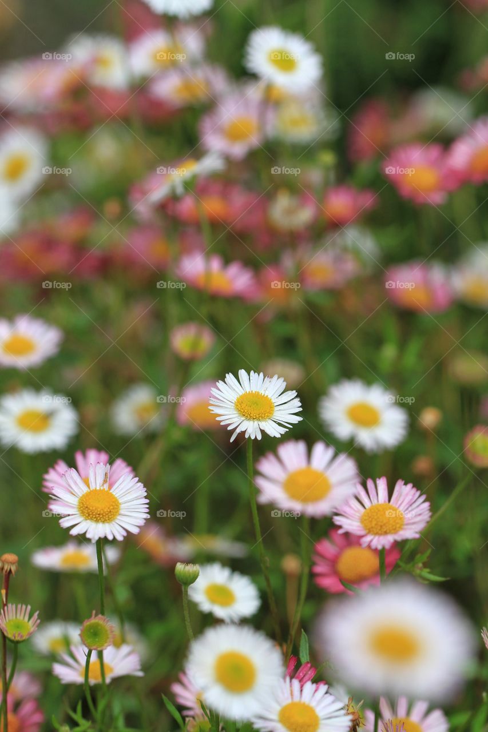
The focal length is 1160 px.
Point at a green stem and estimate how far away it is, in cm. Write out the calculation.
Pixel: (260, 540)
Opposite edges: (248, 438), (280, 645)
Size in pixels = √((280 − 248)² + (645 − 438)²) = 209 px
True size ≈ 3.9 cm
Distance from the camera = focal length × true size / size in pixels = 1160 × 3.9 / 209 = 21.6 cm
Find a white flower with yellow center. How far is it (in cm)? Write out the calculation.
Pixel: (396, 641)
Opposite edges: (316, 629), (471, 651)
Size in pixels = √((471 − 316)² + (651 − 629)²) = 157 px
True size ≈ 2.2 cm
Distance from the camera = focal length × true size / size in pixels = 1160 × 2.2 / 157 = 16.3 cm
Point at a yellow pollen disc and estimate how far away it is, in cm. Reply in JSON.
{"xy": [307, 485], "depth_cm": 23.8}
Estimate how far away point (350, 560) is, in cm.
22.9
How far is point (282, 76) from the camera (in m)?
0.314
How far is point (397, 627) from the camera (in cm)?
16.0
